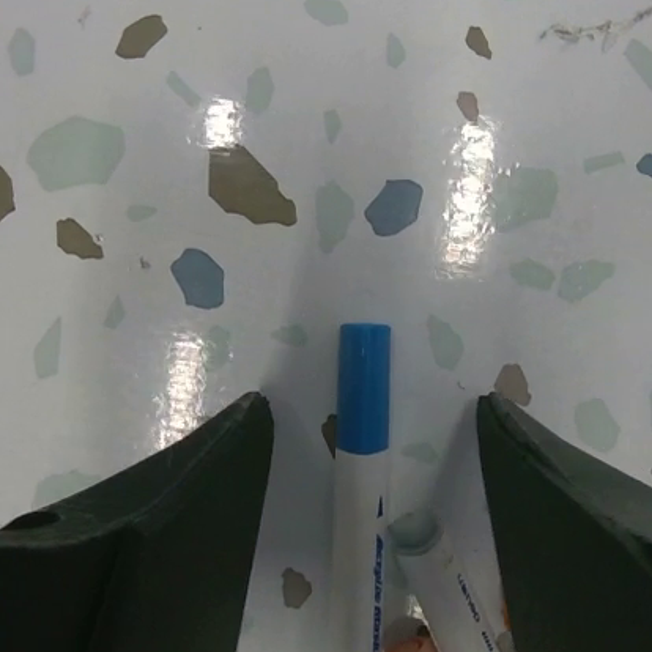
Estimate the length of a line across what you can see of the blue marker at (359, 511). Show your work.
Real size ≈ 1.2 cm
Edge pixels: (335, 511), (385, 512)
Size in the image = √((385 − 335)² + (512 − 511)²) = 50 px
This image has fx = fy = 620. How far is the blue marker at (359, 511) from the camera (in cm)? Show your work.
Distance = focal length × real size / size in the image = 620 × 1.2 / 50 = 14.9 cm
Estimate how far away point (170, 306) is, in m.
0.153
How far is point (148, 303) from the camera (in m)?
0.153
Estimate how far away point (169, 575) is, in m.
0.082
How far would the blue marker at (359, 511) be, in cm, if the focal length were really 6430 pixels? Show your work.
Distance = focal length × real size / size in the image = 6430 × 1.2 / 50 = 154.3 cm
